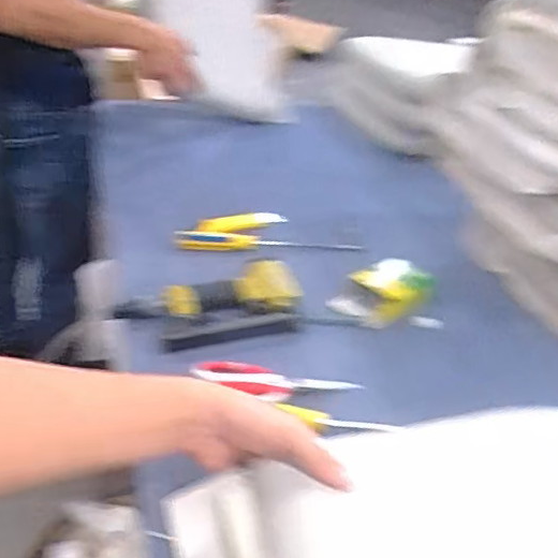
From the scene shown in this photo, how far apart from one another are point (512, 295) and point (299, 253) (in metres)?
0.355

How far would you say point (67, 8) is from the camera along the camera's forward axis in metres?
0.980

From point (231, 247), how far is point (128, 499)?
1.572ft

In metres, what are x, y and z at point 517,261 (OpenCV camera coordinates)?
(0.409, -0.031, 1.042)

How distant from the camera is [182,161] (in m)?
1.329

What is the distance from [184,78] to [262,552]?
1.001m

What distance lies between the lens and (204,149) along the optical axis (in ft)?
4.327

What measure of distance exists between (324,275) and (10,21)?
2.312 feet

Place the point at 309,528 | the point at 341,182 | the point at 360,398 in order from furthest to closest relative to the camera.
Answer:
the point at 341,182 → the point at 360,398 → the point at 309,528

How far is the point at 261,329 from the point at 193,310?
9.5 cm

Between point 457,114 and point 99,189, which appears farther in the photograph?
point 99,189

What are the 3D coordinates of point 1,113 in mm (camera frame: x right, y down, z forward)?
(-598, -357, 1267)

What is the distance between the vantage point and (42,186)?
1373 mm

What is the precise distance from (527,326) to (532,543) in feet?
1.569

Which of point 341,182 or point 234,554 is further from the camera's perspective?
point 341,182

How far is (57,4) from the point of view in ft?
3.179

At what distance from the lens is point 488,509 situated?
20.29 inches

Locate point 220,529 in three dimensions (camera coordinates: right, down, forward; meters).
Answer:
(-0.051, 0.218, 0.539)

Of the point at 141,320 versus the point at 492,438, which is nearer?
the point at 492,438

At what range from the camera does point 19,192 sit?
1.410 metres

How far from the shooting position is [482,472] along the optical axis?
0.543 meters

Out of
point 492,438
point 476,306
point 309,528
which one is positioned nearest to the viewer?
point 309,528

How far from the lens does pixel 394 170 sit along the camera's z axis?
138.3 cm
